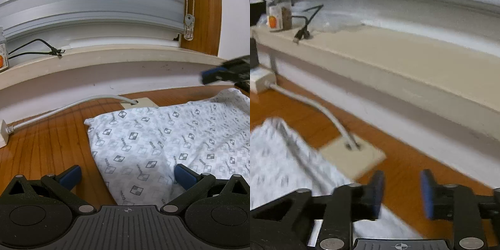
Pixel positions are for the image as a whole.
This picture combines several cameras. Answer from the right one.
Depth to the garment seen at (255, 170), please. Answer in metres. Roughly is fine. Just the number.

0.23

Pixel (445, 153) — depth (metres)? Roughly is fine. Just the number.

0.26

Distance from pixel (445, 153) to the garment seen at (255, 170) (metres)? Roughly is fine. Just the number.

0.21

Which one is more in the foreground, pixel (363, 133) or pixel (464, 164)?

pixel (464, 164)

